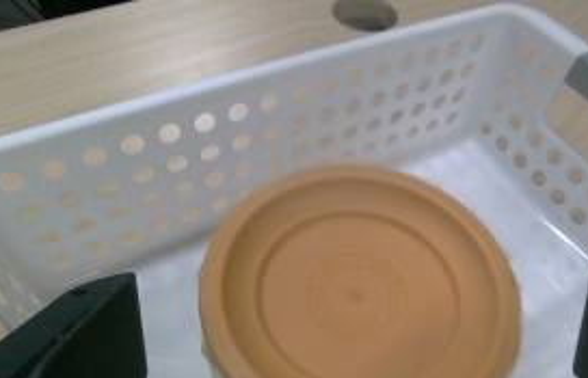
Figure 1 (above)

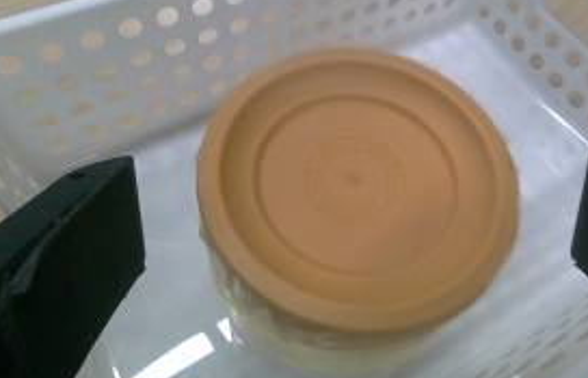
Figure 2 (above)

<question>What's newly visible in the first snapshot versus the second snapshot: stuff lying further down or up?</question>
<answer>Up</answer>
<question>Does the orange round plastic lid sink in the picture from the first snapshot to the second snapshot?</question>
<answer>No</answer>
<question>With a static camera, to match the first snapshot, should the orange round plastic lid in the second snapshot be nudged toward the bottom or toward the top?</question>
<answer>Toward the bottom</answer>
